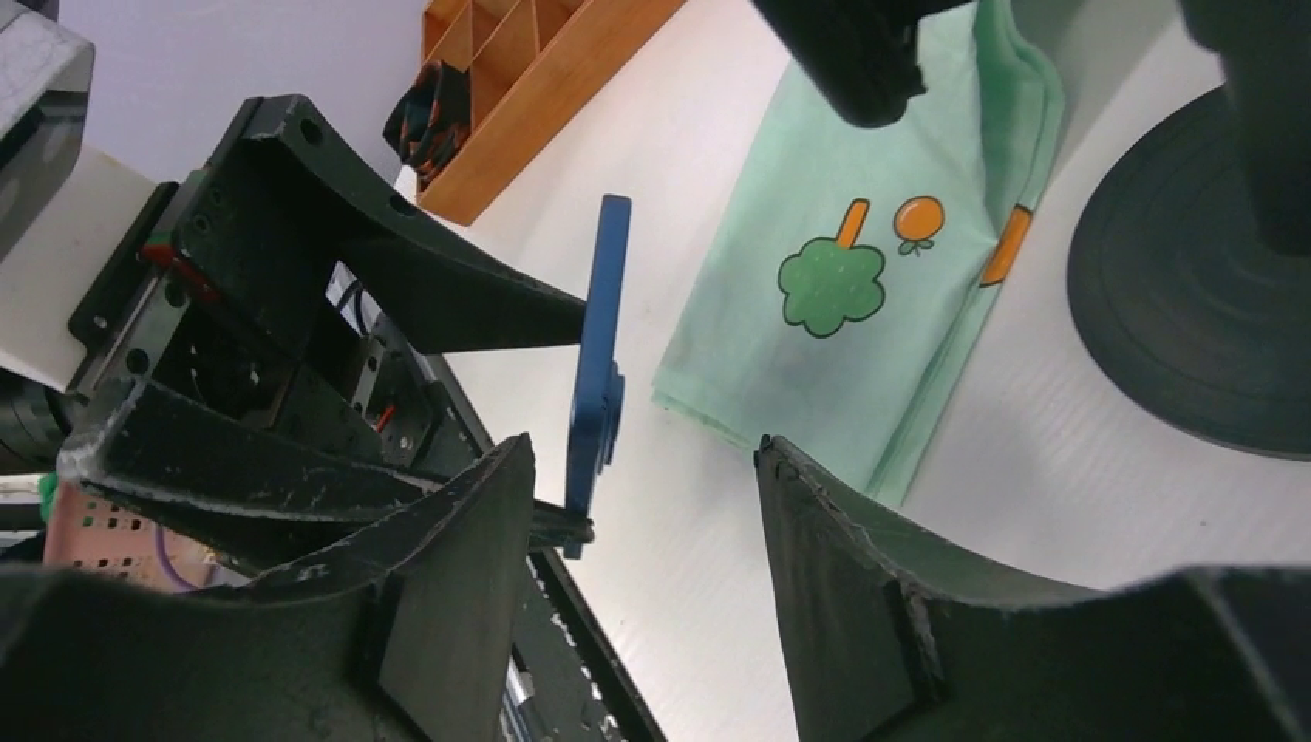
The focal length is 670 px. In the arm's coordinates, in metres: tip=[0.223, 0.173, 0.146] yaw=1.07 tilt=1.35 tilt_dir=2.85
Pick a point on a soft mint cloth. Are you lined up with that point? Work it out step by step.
Soft mint cloth: at (881, 263)
Going straight down, the gripper lands at: (645, 448)
Error right in the picture ≈ 0.006 m
Error up in the picture ≈ 0.102 m
Picture right, in the arm's axes = (cos(yaw), sin(yaw)) = (cos(1.07), sin(1.07)) = (0.480, 0.877)
Picture up, in the arm's axes = (-sin(yaw), cos(yaw)) = (-0.877, 0.480)
Move = error right · picture right + error up · picture up = 0.006 · (0.480, 0.877) + 0.102 · (-0.877, 0.480) = (-0.087, 0.054) m
Target = tip + move = (0.223, 0.173) + (-0.087, 0.054) = (0.136, 0.227) m
Length of the move = √((-0.087)² + 0.054²) = 0.102 m
Lined up (within 0.02 m)? 0.102 ≥ 0.02, so no
